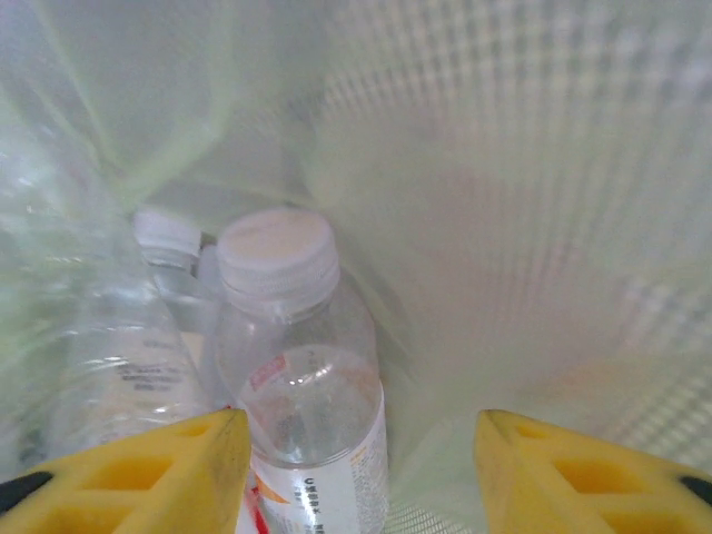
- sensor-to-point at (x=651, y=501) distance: 6 centimetres.
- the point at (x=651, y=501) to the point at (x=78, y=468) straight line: 8 centimetres.
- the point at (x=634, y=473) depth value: 6 centimetres.
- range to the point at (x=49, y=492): 6 centimetres.
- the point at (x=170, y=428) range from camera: 8 centimetres.
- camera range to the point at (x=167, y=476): 6 centimetres.
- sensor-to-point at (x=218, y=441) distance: 8 centimetres.
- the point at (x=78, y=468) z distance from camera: 7 centimetres.
